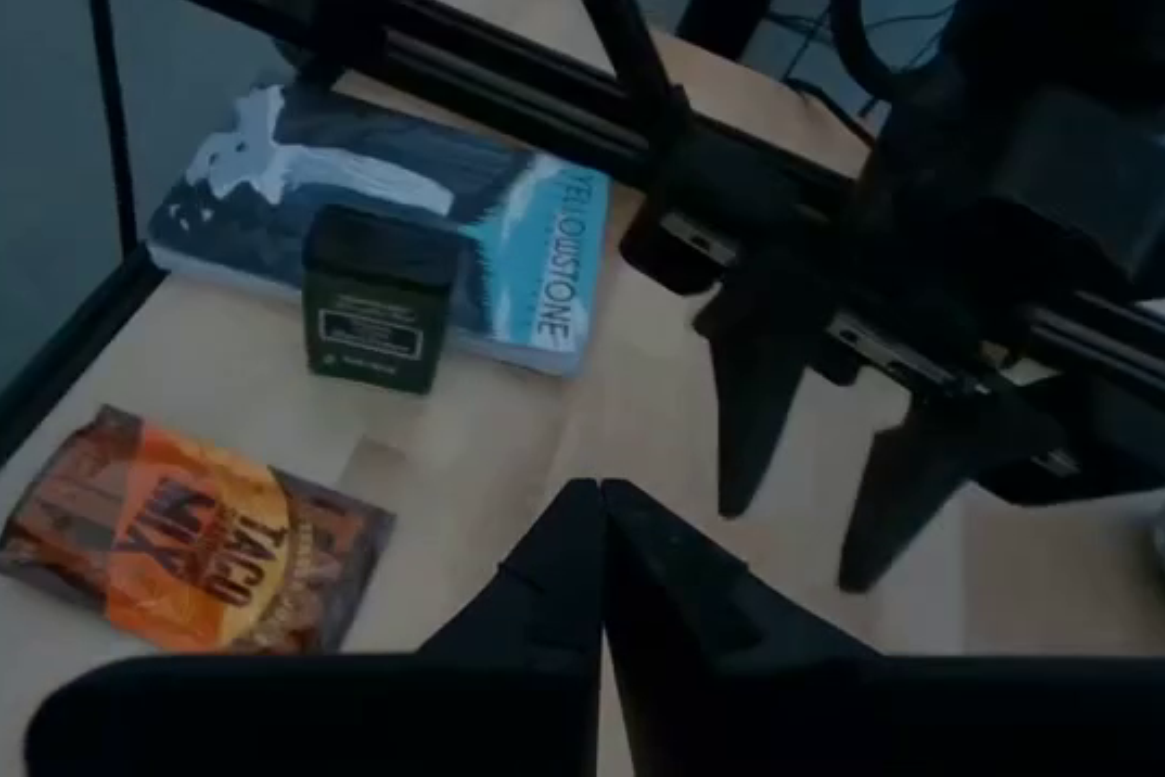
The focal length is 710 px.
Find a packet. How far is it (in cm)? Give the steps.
Location: (211, 550)
Endpoints: (30, 486), (354, 609)
Apparent span = √((354 − 30)² + (609 − 486)²) = 347 px
Physical span ≈ 12.4 cm
Distance = focal length × physical span ÷ apparent span = 710 × 12.4 ÷ 347 = 25.4 cm
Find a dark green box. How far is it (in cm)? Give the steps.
Location: (380, 259)
Endpoints: (305, 283), (448, 318)
Apparent span = √((448 − 305)² + (318 − 283)²) = 147 px
Physical span ≈ 5.8 cm
Distance = focal length × physical span ÷ apparent span = 710 × 5.8 ÷ 147 = 28.0 cm
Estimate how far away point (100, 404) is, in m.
0.298
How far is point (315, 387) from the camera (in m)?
0.326
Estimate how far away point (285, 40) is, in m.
0.439
